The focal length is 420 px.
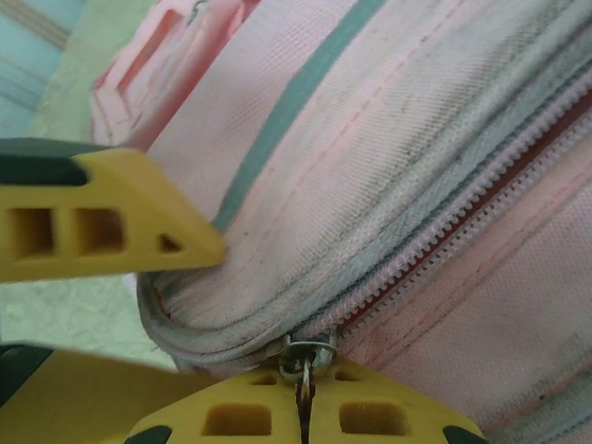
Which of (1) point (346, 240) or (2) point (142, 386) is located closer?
(1) point (346, 240)

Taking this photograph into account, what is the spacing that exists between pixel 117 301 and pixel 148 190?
0.305m

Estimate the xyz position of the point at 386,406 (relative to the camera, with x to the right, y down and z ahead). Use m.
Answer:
(0.016, 0.032, 0.071)

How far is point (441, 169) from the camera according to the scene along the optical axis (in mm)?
73

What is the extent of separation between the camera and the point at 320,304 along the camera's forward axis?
3.30 inches

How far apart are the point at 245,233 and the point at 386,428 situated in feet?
0.171

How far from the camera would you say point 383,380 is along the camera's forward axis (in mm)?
78

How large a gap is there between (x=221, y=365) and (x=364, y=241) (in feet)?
0.139

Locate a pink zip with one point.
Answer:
(477, 203)

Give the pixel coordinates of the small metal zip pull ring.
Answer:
[307, 354]

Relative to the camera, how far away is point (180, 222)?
3.62 inches

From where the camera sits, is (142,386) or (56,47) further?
(56,47)

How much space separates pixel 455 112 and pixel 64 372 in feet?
0.411

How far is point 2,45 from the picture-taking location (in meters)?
0.599

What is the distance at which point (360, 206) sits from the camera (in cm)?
8.2

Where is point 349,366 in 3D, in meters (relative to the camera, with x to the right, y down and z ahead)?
(0.011, 0.030, 0.085)

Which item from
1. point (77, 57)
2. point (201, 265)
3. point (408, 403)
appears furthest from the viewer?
point (77, 57)

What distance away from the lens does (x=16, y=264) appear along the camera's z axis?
3.25 inches

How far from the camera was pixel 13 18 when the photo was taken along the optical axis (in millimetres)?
600
